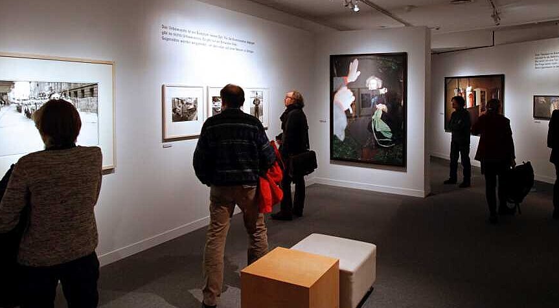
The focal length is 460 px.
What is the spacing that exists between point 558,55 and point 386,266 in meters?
7.31

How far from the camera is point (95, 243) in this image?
8.76 feet

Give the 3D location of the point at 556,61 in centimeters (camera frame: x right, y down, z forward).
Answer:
(587, -197, 949)

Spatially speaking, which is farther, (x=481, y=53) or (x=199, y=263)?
(x=481, y=53)

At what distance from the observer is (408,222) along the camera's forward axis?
6.73 m

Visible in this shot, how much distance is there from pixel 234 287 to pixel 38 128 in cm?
251

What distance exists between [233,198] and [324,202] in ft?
14.4

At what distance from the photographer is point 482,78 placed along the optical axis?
11856 millimetres

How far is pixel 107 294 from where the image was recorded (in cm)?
428

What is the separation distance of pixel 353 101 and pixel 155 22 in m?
4.68

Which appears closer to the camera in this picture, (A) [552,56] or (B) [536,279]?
(B) [536,279]

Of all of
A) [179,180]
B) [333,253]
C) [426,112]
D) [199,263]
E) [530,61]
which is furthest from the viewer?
[530,61]

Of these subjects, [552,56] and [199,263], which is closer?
[199,263]

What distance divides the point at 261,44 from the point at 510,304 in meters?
5.42

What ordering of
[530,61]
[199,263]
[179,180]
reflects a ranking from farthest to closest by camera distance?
[530,61], [179,180], [199,263]

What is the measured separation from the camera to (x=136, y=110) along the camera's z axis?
5430mm

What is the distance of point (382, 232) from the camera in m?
6.22

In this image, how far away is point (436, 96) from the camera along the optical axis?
561 inches

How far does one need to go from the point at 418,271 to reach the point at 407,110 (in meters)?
4.44

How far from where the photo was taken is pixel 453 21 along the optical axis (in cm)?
1061

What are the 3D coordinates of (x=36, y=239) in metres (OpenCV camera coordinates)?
(-1.28, 0.45, 2.42)

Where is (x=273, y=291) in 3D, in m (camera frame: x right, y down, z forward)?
(-0.04, 0.96, 3.19)

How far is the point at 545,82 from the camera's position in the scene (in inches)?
386
